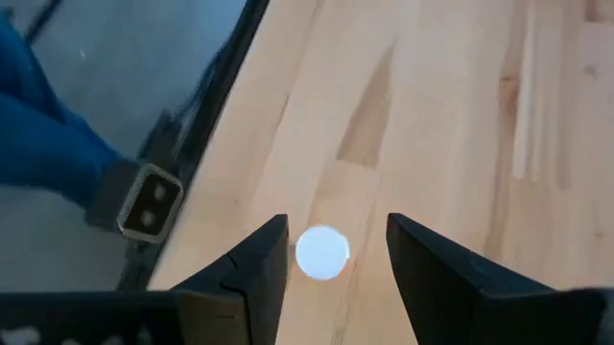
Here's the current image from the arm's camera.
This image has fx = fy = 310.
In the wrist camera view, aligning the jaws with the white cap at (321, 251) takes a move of 0 inches to the left and 3 inches down.
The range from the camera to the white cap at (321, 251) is 8 inches.
